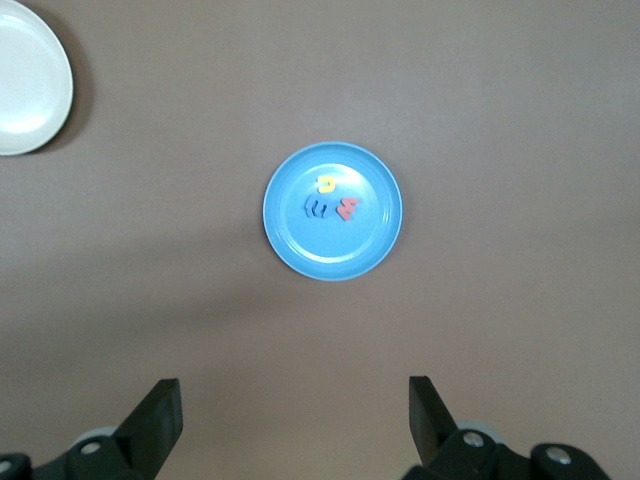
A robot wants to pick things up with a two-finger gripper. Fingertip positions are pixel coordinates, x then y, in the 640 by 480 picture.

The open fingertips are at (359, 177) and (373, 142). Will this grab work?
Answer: Yes

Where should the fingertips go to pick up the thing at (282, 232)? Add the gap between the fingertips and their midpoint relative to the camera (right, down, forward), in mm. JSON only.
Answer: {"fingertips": [[365, 182], [392, 159]], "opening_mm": 50, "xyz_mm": [82, -102, 559]}

